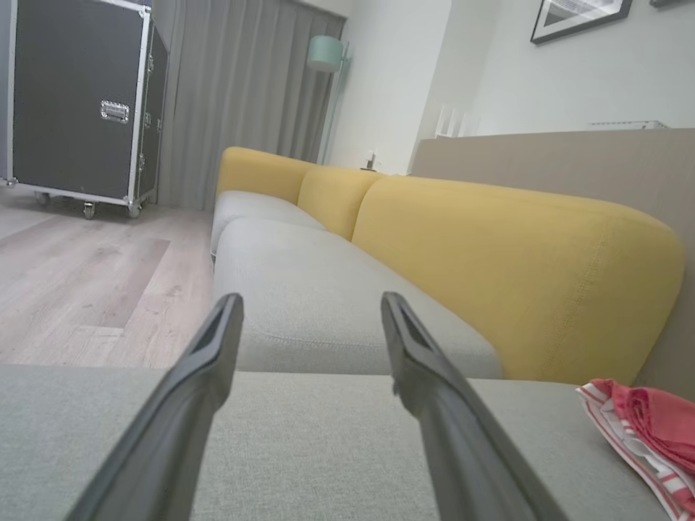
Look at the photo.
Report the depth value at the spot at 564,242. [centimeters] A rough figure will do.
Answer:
75 centimeters
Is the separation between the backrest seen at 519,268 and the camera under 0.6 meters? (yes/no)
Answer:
no
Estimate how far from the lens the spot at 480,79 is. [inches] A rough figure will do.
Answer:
77 inches
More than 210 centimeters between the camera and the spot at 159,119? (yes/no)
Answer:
yes
